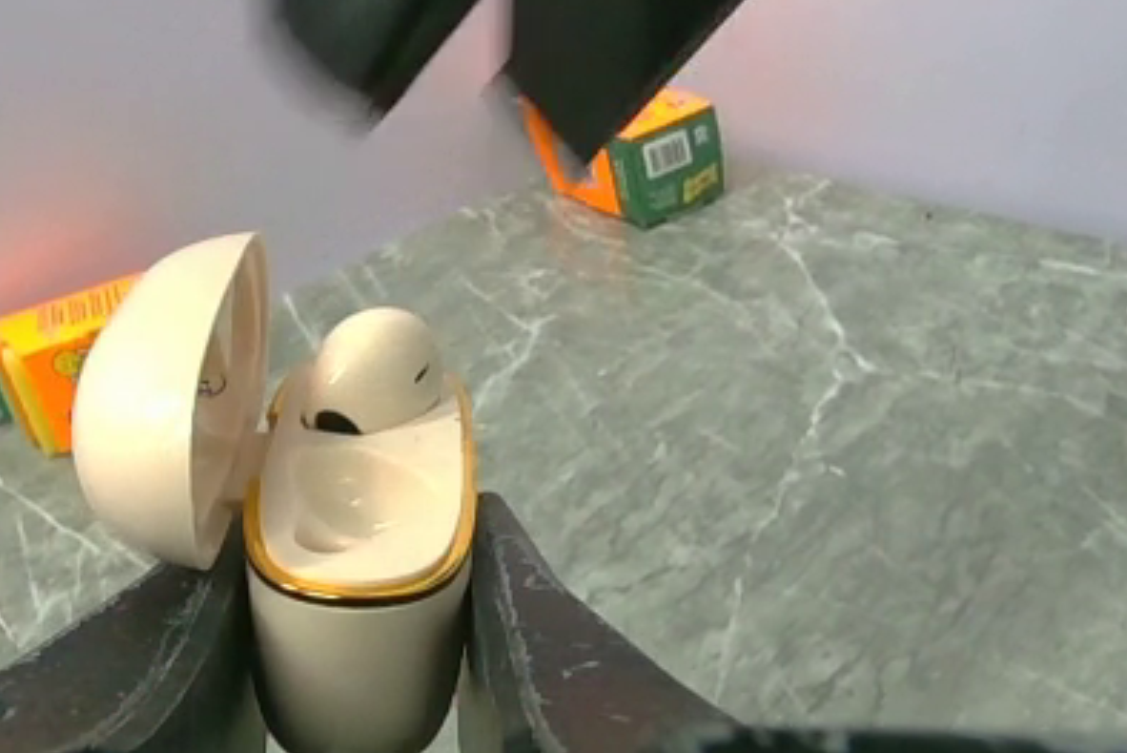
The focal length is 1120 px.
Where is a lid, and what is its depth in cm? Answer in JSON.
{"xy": [175, 373], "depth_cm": 10.0}
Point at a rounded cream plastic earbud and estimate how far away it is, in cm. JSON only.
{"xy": [379, 373], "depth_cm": 12.5}
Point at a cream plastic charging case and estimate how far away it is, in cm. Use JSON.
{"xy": [358, 522], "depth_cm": 11.1}
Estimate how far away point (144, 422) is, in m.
0.098
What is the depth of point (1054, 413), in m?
0.514
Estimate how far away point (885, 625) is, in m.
0.430
